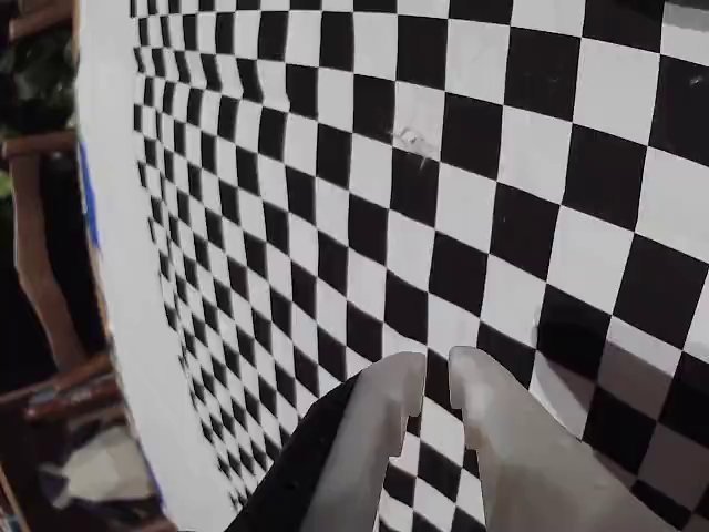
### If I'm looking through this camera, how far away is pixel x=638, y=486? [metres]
That's 0.138m.

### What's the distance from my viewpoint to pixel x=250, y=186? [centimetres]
25.0cm.

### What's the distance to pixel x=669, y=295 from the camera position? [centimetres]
That's 12.1cm.

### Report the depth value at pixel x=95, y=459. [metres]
Close to 1.135m.

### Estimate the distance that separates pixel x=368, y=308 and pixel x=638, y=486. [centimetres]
About 11.0cm, straight-line.

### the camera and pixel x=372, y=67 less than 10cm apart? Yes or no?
No.

